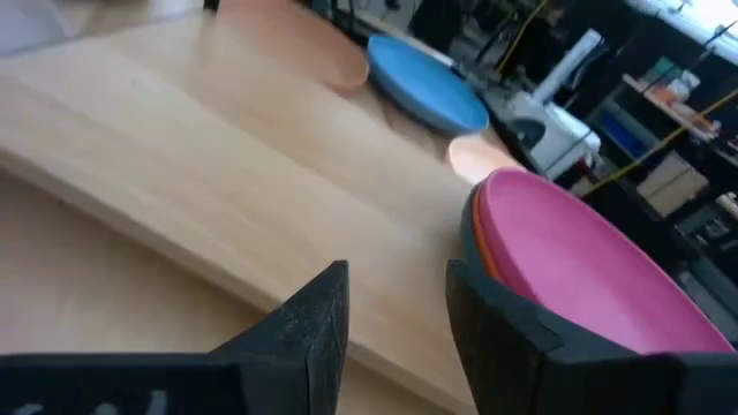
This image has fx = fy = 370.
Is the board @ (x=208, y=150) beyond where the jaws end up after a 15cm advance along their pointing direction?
No.
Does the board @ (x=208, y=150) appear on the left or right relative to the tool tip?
Left.
